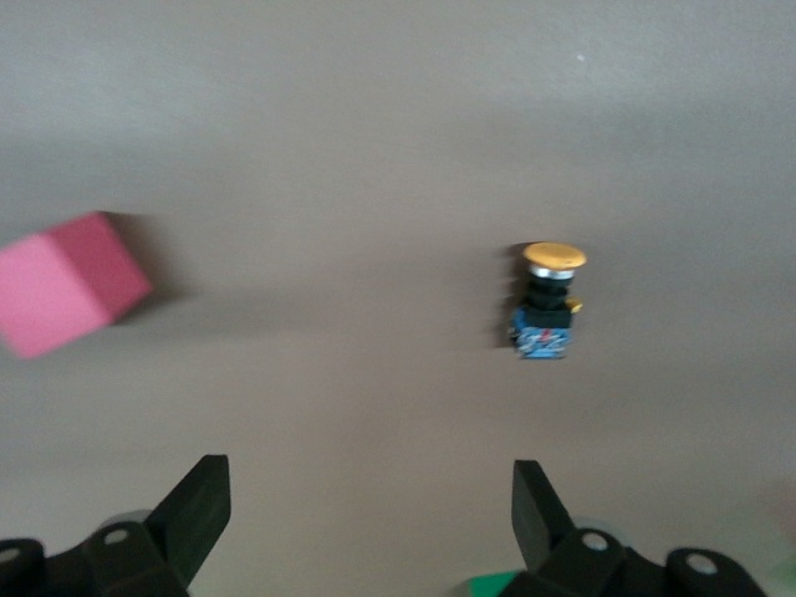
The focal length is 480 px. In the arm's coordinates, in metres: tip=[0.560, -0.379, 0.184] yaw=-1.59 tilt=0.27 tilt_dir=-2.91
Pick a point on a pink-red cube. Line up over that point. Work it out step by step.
Pink-red cube: pixel (70, 279)
Spot straight below the gripper: (367, 299)
Offset right in the image ≈ -0.163 m
Offset up in the image ≈ 0.042 m
Image right, in the arm's axes = (cos(yaw), sin(yaw)) = (cos(-1.59), sin(-1.59)) = (-0.019, -1.000)
Image up, in the arm's axes = (-sin(yaw), cos(yaw)) = (1.000, -0.019)
Move = offset right · image right + offset up · image up = -0.163 · (-0.019, -1.000) + 0.042 · (1.000, -0.019) = (0.045, 0.162) m
Goal = tip + move = (0.560, -0.379) + (0.045, 0.162) = (0.605, -0.217) m
Distance to move = √(0.045² + 0.162²) = 0.168 m
Lined up to begin with (within 0.02 m)? 0.168 ≥ 0.02, so no
